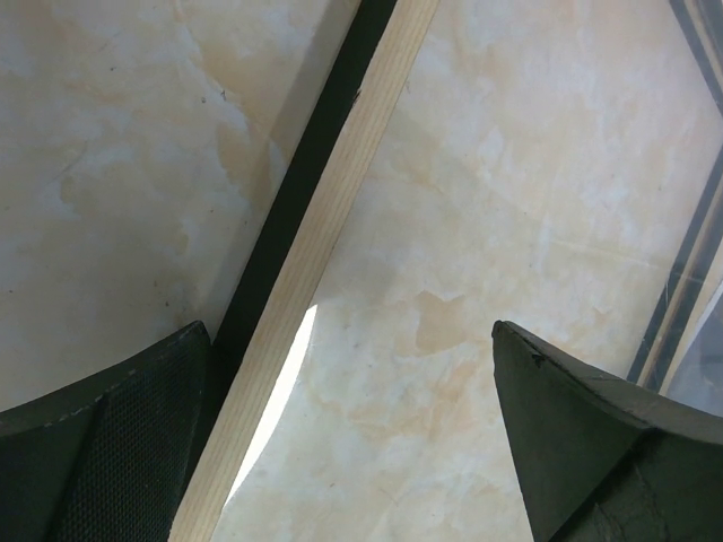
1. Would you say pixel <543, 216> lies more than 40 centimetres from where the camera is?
no
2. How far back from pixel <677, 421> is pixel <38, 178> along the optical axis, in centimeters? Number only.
4.1
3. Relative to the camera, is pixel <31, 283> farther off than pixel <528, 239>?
no
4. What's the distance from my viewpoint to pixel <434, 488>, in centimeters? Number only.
24.5
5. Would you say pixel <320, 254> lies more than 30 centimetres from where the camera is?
no
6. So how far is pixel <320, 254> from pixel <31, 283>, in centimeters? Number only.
8.2
